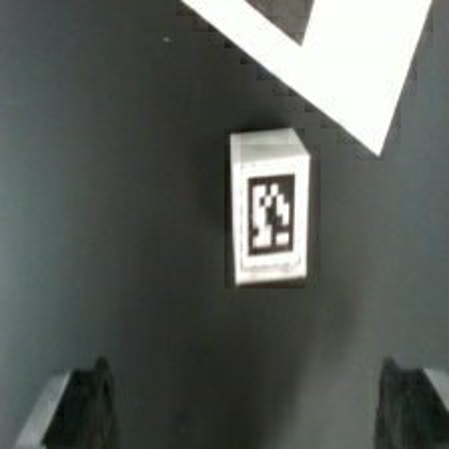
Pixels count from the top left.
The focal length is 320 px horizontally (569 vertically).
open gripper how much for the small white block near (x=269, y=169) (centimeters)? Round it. Around 3 cm.
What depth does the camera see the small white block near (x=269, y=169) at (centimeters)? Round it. Around 13 cm.
